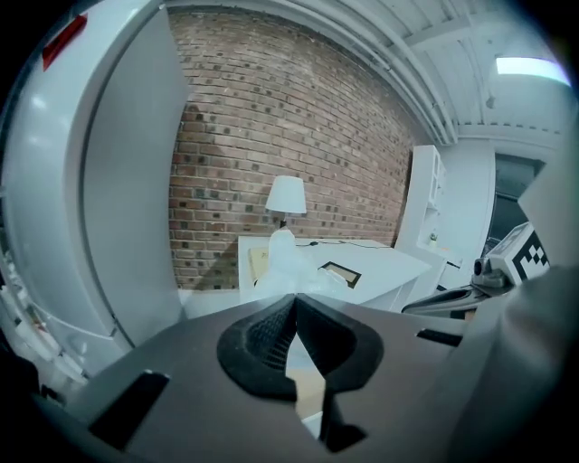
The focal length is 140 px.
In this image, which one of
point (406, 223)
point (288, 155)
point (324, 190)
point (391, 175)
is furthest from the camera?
point (406, 223)

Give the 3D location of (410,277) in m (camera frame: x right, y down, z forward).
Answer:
(0.615, 0.247, 0.547)

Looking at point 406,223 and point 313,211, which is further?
point 406,223

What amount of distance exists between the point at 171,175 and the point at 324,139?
93.7cm

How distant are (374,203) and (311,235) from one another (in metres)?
0.732

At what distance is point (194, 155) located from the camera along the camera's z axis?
1.860ft

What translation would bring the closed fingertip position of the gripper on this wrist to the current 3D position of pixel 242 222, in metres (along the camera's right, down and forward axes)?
(-0.282, -0.095, 0.653)

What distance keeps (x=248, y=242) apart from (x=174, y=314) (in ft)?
1.918

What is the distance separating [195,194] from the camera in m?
0.625

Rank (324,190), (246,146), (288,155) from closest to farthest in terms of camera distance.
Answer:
(246,146)
(288,155)
(324,190)

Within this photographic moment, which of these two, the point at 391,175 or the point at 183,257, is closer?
the point at 183,257

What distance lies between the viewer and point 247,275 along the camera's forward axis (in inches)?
16.52

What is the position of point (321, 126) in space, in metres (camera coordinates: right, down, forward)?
(0.208, -0.687, 0.771)

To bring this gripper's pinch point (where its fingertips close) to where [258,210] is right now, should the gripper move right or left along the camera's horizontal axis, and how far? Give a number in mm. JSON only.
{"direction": "left", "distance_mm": 195}

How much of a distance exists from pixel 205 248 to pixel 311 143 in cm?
91.3

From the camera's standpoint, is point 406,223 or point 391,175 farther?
point 406,223

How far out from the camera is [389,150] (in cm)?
107.2

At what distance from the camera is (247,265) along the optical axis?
47.6 centimetres

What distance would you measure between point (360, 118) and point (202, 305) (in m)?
1.832

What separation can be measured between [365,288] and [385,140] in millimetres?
1384

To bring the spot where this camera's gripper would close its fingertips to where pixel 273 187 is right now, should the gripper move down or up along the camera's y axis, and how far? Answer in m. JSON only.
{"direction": "up", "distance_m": 0.257}

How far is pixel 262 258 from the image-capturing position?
467 millimetres

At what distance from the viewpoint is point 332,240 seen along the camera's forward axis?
3.294ft

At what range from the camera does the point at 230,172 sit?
2.177ft

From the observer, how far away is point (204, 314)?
2.514ft

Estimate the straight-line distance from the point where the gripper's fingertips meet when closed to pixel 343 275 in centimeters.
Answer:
44.8

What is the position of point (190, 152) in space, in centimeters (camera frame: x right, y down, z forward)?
(-51.2, -39.5, 55.4)
